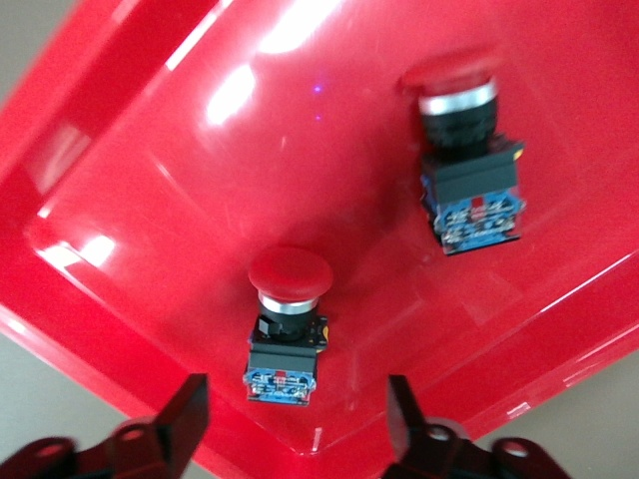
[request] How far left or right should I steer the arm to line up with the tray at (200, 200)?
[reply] Left 1.9in.
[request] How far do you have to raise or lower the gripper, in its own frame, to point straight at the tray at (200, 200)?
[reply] Up 3.2in.
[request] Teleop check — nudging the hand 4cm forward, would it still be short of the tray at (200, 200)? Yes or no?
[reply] No.
